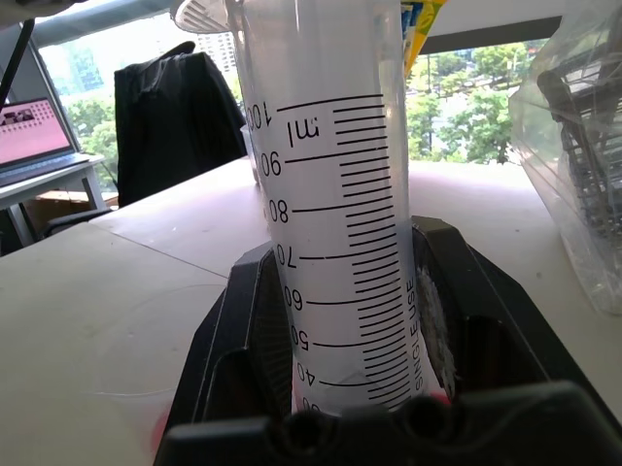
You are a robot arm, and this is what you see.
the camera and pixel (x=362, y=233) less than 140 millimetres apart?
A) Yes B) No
A)

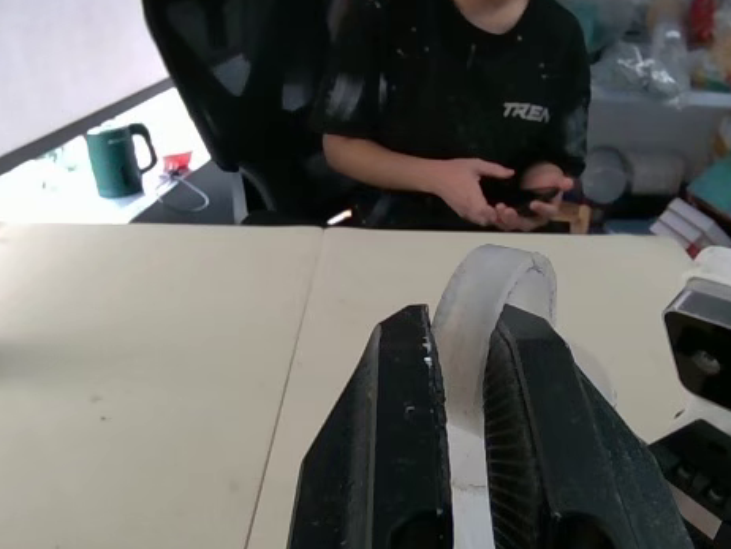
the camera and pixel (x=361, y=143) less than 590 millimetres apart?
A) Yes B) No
B)

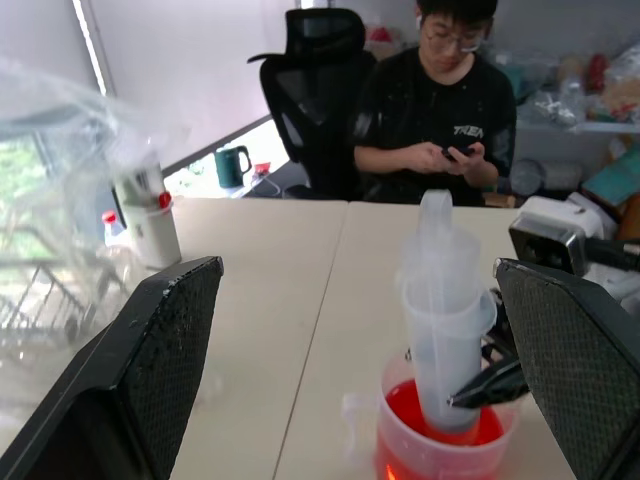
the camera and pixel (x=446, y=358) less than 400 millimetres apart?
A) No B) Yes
B)

